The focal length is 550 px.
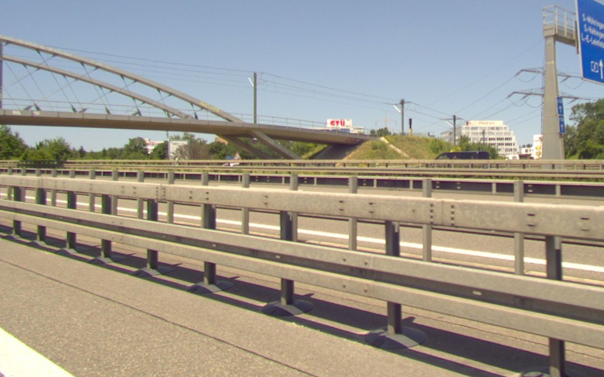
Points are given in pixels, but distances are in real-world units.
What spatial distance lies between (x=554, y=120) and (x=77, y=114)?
50.1 meters

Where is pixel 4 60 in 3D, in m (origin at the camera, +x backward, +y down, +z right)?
(-65.64, -14.06, -32.92)

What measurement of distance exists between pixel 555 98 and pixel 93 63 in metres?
50.0

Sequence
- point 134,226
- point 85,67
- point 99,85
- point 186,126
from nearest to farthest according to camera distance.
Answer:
1. point 134,226
2. point 85,67
3. point 186,126
4. point 99,85

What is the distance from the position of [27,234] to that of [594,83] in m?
27.4

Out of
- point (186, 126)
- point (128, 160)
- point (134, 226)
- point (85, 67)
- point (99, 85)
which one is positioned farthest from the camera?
point (99, 85)

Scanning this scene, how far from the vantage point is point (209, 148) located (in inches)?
2014

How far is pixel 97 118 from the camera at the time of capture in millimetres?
61110

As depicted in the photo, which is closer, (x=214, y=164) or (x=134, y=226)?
(x=134, y=226)

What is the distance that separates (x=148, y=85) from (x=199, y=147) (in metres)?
17.0

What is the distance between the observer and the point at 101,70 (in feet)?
203

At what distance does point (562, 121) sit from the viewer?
86.2ft

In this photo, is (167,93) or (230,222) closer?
(230,222)

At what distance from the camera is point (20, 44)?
57629mm

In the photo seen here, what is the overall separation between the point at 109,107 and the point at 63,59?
6.35m

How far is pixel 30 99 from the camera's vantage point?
193 feet

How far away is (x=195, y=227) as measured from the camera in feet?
42.1

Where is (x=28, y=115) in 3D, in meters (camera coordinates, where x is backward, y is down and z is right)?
(-57.83, -7.12, -26.53)

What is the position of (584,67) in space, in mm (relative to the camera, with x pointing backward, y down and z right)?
(-27264, -6231, 14970)

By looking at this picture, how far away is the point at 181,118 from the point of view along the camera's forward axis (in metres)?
76.6

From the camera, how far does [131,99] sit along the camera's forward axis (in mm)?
73045

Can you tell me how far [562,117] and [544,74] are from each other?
7.68ft

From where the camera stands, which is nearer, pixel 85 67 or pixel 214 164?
pixel 214 164
